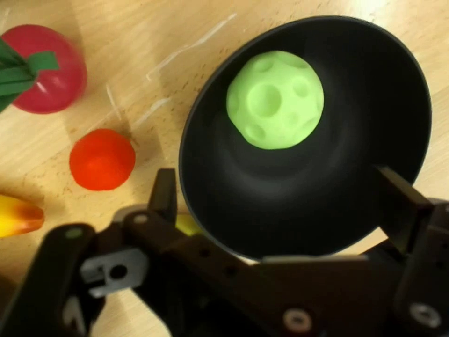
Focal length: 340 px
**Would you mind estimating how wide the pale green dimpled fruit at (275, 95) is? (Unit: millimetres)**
about 60 mm

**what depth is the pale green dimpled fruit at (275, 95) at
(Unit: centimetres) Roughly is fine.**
about 21 cm

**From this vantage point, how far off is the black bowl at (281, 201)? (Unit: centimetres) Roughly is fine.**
about 30 cm

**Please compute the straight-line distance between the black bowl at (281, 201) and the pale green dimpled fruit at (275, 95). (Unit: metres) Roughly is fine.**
about 0.12 m

